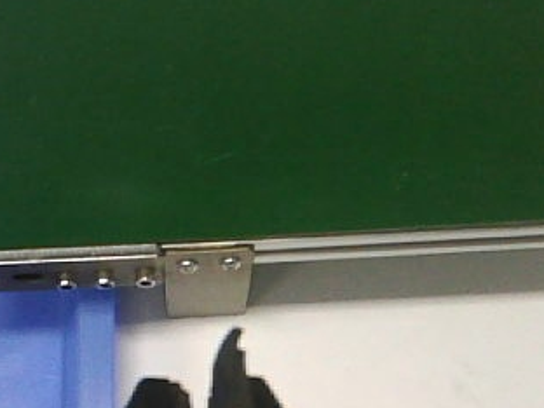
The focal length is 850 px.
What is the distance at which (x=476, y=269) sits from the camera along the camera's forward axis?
15.27 inches

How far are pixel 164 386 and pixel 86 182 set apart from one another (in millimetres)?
212

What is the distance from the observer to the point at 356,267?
1.257ft

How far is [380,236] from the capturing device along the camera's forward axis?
31.3cm

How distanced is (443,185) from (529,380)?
0.335 feet

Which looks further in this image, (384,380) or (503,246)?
(384,380)

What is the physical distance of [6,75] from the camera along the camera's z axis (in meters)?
0.333

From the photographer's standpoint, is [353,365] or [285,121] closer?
[285,121]

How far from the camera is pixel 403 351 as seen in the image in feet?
1.211

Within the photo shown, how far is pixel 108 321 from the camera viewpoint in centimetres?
33.4

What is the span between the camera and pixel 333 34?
1.155ft

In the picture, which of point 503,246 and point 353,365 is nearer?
point 503,246

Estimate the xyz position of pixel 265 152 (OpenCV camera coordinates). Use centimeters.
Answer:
(-0.2, -1.9, 32.4)

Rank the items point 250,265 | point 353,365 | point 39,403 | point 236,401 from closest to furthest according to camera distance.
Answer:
point 236,401 < point 250,265 < point 39,403 < point 353,365

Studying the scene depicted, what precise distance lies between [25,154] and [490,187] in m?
0.174

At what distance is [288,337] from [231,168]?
88mm

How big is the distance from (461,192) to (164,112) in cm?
11.5

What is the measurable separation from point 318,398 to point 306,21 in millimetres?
155

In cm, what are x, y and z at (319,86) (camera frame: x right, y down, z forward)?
(1.9, -4.6, 34.0)

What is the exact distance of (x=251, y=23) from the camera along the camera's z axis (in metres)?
0.352

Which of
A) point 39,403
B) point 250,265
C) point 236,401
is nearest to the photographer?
point 236,401

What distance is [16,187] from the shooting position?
12.20 inches

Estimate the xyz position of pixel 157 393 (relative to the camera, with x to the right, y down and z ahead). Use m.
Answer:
(-0.015, 0.024, 0.108)
